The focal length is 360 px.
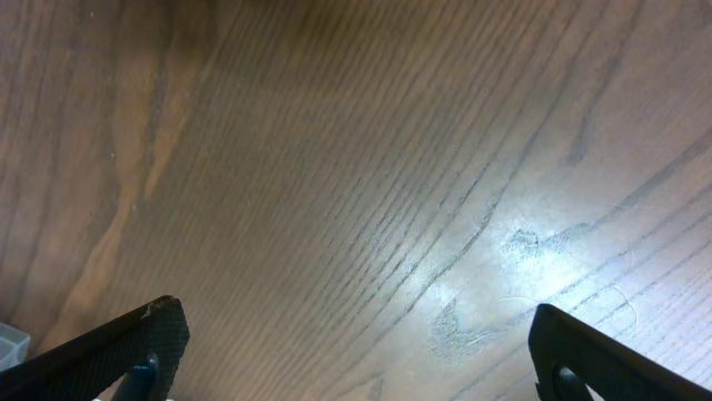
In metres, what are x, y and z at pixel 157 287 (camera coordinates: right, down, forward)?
(-0.123, 0.056, 0.226)

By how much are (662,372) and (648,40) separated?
163 mm

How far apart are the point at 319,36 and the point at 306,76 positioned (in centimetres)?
1.9

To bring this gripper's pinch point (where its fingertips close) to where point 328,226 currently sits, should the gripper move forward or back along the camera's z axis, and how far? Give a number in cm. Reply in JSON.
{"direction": "forward", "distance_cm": 10.8}

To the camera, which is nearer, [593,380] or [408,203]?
[593,380]

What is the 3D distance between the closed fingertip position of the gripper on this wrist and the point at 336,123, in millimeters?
115

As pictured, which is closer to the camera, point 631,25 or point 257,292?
point 631,25

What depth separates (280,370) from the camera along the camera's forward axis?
0.242 meters

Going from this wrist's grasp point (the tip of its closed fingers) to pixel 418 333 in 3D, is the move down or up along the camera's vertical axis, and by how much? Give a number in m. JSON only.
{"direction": "down", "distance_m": 0.049}

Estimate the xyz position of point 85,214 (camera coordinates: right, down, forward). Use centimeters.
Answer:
(-15.9, 0.9, 21.2)

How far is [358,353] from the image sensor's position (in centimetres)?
23.2

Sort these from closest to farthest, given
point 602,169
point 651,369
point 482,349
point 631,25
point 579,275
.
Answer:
1. point 651,369
2. point 631,25
3. point 602,169
4. point 579,275
5. point 482,349

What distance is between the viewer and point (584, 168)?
0.596 ft

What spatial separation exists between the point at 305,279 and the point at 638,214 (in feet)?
0.605

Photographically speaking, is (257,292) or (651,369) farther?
(257,292)

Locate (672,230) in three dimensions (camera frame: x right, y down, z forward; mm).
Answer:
(169, 16, 189)

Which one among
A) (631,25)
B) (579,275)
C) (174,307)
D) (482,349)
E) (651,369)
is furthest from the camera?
(482,349)

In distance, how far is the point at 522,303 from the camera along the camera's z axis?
211mm

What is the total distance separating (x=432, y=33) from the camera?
0.543ft

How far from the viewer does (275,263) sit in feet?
0.700

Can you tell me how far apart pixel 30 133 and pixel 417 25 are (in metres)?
0.214

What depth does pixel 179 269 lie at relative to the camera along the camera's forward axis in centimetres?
22.0

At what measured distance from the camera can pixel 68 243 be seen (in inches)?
8.66

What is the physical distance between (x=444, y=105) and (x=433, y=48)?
27mm

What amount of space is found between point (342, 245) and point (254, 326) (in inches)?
3.29

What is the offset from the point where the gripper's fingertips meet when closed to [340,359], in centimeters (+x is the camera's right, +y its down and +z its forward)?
(-0.8, 7.0, 14.0)

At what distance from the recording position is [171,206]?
0.675 ft
